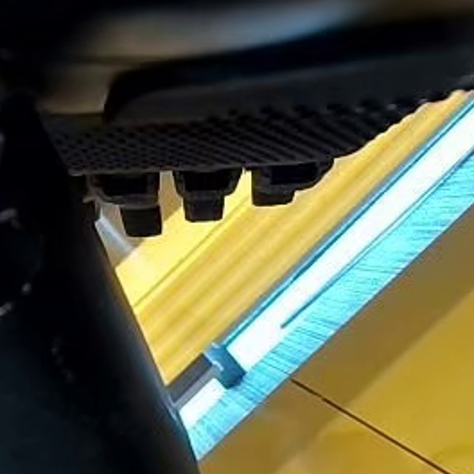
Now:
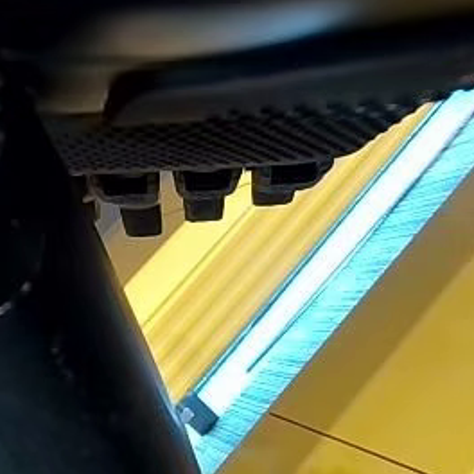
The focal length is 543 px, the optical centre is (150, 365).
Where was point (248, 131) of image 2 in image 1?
on the gripper
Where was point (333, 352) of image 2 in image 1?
[365, 322]
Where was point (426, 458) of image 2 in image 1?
[441, 450]
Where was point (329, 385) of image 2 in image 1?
[356, 357]
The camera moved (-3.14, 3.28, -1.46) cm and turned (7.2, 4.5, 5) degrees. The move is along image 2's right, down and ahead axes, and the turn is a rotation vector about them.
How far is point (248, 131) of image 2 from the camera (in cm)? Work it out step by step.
Same point in image 1: it moves with the camera, so can't triangulate
Estimated depth ~ 6.4 cm
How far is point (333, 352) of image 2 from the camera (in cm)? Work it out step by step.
Same point in image 1: (365, 322)
Lens distortion: small
With the camera's turn undone = (365, 322) rotated by (-7.2, -4.5, -5) degrees = (315, 374)
Shift in y = 374 - 352 = 22 px
Pixels from centre = 374 - 365 = 9 px
Depth = (focal length * move down - pixels from centre * move ahead) / shift = (543 * 3.28 - 9 * (-1.46)) / 22 = (1781.04 - (-13.14)) / 22 = 1794.18 / 22 = 81.6 cm
